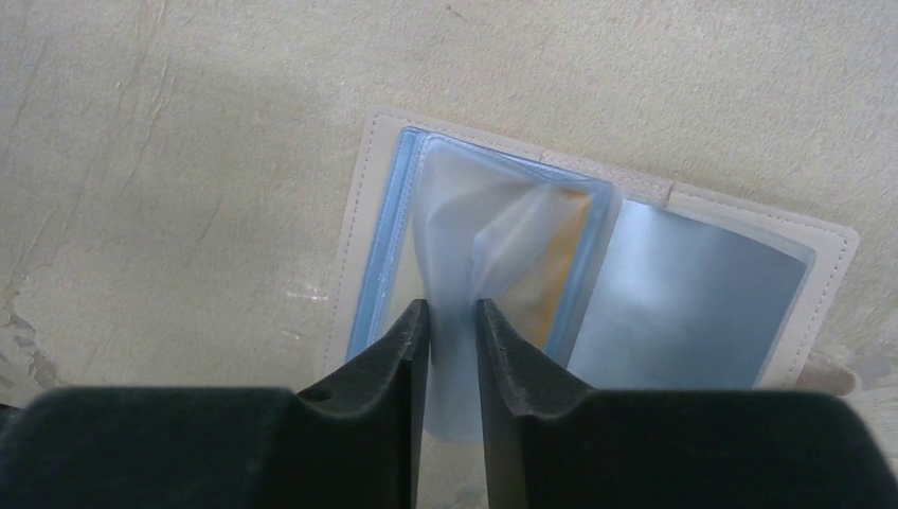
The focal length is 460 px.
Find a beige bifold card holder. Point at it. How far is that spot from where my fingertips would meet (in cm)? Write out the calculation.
Where the fingertips would meet: pixel (452, 309), depth ≈ 15.0 cm
Beige bifold card holder: pixel (665, 281), depth ≈ 15.7 cm
Ahead = object depth − fingertip depth = 15.7 − 15.0 = 0.7 cm
Right of the fingertips ≈ 7.3 cm
Down from the fingertips ≈ -0.9 cm
Distance = √(ahead² + right² + down²) = √(0.7² + 7.3² + (-0.9)²) = 7.4 cm
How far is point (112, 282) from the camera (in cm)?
17.2
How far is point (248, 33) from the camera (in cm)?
15.1
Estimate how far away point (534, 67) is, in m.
0.147
